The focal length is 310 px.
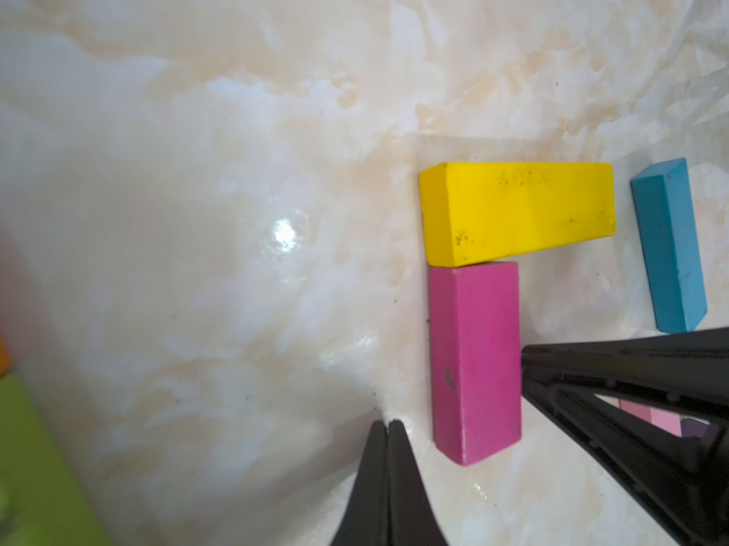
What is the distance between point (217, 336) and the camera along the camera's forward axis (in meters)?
0.08

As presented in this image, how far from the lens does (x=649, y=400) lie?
3.29 inches

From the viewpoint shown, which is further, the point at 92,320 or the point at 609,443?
the point at 609,443

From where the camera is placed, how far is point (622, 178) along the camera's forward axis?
0.15 meters

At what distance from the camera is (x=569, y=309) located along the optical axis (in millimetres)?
135

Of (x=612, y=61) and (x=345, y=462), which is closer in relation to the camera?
(x=345, y=462)

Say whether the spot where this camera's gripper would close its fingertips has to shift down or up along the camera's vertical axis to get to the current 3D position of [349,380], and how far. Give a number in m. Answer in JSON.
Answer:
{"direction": "up", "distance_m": 0.018}

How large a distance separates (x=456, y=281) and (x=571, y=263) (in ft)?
0.27

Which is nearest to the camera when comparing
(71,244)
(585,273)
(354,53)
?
(71,244)

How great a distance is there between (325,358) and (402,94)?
0.264 ft

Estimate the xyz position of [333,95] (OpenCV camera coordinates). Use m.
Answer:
(-0.009, -0.048, 0.088)

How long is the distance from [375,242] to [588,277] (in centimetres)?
11.5

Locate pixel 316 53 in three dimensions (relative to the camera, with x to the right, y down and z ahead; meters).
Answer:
(-0.013, -0.057, 0.085)

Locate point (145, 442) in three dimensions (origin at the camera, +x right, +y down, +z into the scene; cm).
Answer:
(-4.9, 3.6, 7.5)

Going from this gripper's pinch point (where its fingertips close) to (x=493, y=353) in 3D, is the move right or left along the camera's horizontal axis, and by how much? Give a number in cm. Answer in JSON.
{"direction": "right", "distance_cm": 3.4}

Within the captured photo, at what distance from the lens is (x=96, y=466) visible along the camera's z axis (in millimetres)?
71

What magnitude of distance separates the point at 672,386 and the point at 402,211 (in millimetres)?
89

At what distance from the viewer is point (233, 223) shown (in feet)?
0.26

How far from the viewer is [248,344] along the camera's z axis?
0.08m

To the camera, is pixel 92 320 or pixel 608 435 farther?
pixel 608 435

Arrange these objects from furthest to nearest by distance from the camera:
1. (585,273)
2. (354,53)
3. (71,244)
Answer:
(585,273), (354,53), (71,244)

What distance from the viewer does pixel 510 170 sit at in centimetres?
9.7

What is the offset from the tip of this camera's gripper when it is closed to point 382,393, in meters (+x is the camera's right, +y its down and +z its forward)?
(-0.002, -0.012, 0.003)

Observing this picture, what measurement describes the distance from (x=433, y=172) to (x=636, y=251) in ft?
0.48

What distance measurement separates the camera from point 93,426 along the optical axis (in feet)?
0.23

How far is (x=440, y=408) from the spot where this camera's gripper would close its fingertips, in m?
0.02

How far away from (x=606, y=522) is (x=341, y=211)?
207 mm
